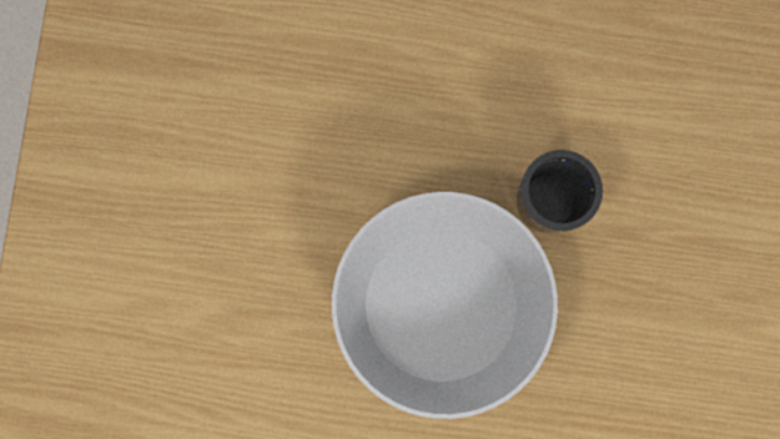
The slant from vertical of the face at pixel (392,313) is 90 degrees.
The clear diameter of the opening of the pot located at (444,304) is 12.1 centimeters.
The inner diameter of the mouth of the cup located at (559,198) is 3.8 centimeters.
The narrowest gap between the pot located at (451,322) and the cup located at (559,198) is 0.7 centimeters.
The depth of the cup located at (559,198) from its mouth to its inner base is 5.1 centimeters.
